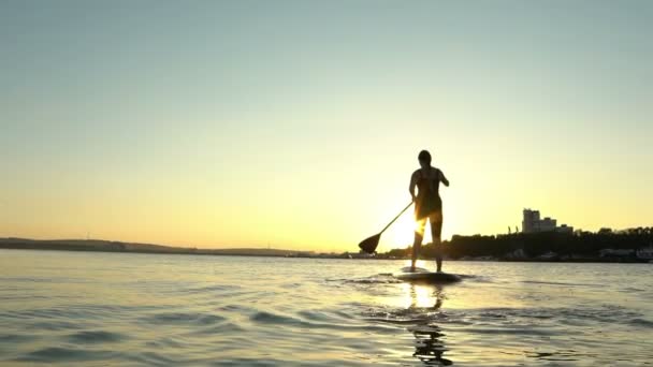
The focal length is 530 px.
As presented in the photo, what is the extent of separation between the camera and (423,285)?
512 inches

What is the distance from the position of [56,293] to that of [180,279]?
5.61 meters

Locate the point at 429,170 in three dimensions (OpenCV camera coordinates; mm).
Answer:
(2942, -385, 15086)

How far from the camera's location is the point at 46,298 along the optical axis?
9164 mm

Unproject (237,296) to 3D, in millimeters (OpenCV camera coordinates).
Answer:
(-1754, 2243, 10414)

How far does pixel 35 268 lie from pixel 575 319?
20.3 metres

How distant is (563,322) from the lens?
7.07 meters

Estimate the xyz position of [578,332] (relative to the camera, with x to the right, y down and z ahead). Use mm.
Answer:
(3009, 1777, 6285)

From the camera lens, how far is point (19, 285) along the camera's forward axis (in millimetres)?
11797

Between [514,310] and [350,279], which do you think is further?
[350,279]

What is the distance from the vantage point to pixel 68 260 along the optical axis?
1474 inches

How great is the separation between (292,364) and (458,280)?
10697 mm

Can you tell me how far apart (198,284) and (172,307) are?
5331 millimetres

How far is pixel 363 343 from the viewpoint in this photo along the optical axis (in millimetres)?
5410

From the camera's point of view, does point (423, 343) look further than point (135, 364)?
Yes

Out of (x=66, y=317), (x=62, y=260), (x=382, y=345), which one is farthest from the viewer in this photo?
(x=62, y=260)

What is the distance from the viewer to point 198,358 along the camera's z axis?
461 centimetres

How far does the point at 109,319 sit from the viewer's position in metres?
6.89

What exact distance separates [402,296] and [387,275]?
20.4ft

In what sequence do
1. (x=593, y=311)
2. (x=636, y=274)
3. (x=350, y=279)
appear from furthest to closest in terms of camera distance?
(x=636, y=274) → (x=350, y=279) → (x=593, y=311)

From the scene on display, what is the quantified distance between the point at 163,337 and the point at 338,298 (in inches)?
185

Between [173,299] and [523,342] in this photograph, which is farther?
[173,299]

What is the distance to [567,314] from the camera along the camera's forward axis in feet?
25.7
